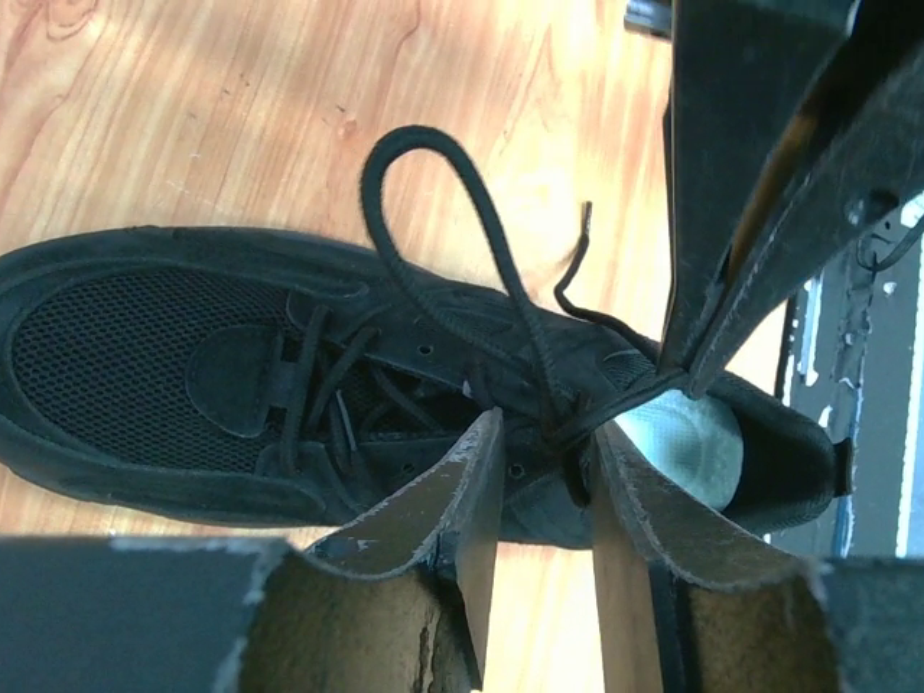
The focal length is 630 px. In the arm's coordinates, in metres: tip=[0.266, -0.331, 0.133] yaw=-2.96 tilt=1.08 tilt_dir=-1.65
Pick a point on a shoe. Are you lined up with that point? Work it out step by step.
Shoe: at (215, 376)
Where the gripper would land if it went straight down: (414, 426)
Offset right in the image ~ -0.073 m
Offset up in the image ~ 0.011 m
Image right, in the arm's axes = (cos(yaw), sin(yaw)) = (cos(-2.96), sin(-2.96)) = (-0.984, -0.181)
Image up, in the arm's axes = (-sin(yaw), cos(yaw)) = (0.181, -0.984)
Move = offset right * image right + offset up * image up = -0.073 * (-0.984, -0.181) + 0.011 * (0.181, -0.984) = (0.074, 0.002) m
Target = tip + move = (0.266, -0.331) + (0.074, 0.002) = (0.340, -0.329) m
Length of the move = sqrt(0.074**2 + 0.002**2) = 0.074 m
Lined up (within 0.02 m)? 0.074 >= 0.02, so no
